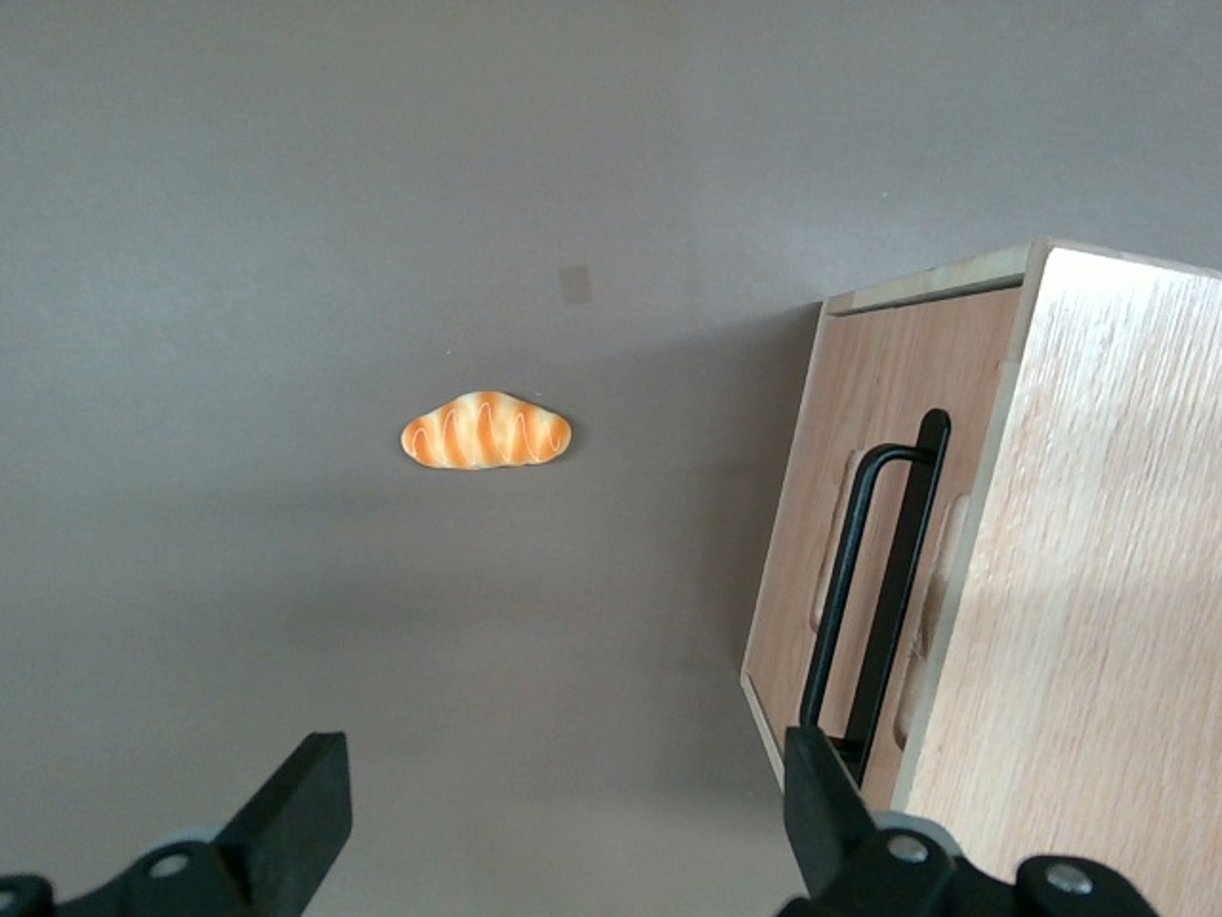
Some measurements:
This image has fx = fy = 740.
How wide does the toy bread roll measure? -> Approx. 60 mm.
Next: overall length of the toy bread roll. -> Approx. 135 mm.
What's the distance from my viewpoint to the handle? -> Approx. 359 mm.
